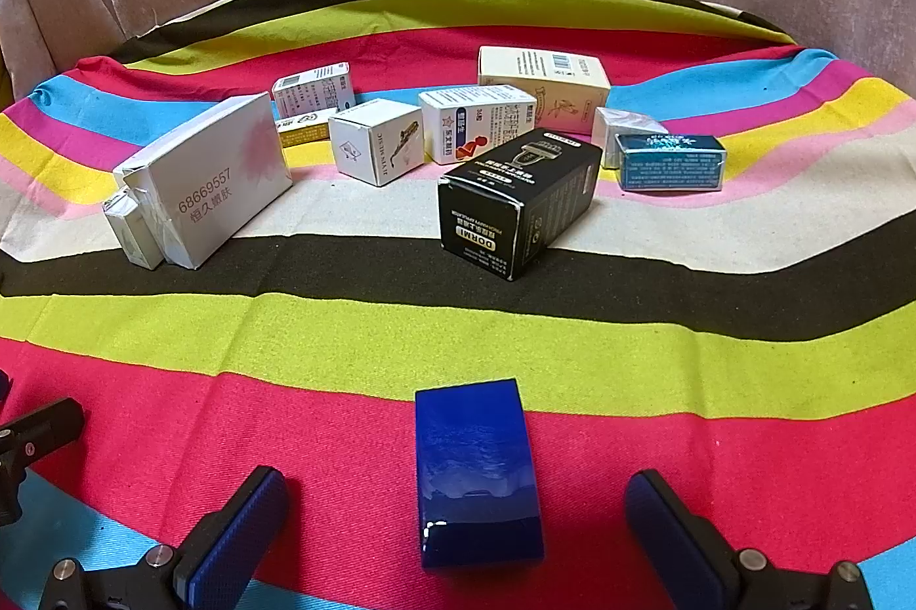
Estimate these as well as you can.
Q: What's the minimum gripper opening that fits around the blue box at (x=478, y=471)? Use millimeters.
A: 28 millimeters
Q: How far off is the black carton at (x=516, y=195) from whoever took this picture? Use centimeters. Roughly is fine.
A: 14 centimeters
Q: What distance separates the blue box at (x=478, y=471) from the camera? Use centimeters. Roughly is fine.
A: 9 centimeters
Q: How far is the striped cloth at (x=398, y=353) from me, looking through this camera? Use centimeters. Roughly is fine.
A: 14 centimeters
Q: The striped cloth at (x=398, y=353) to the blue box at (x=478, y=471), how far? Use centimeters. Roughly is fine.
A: 6 centimeters
